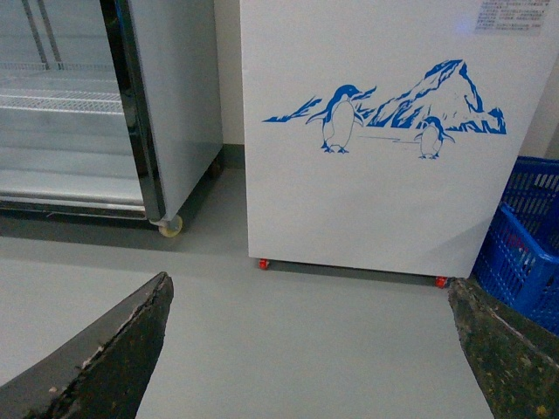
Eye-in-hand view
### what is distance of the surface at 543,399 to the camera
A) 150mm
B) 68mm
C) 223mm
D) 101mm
B

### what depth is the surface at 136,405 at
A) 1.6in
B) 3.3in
B

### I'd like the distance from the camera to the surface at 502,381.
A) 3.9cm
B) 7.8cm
B

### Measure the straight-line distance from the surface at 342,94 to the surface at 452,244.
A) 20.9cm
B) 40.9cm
B

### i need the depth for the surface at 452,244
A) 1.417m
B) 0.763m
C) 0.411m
B

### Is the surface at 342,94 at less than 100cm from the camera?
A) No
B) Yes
B

